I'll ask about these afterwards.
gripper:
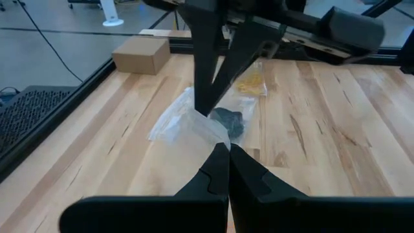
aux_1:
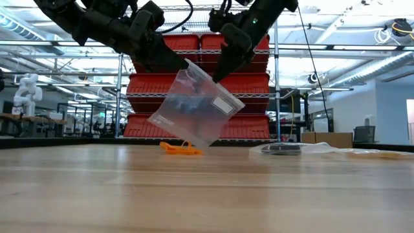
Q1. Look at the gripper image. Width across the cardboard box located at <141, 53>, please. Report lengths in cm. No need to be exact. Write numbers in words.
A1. Fourteen centimetres.

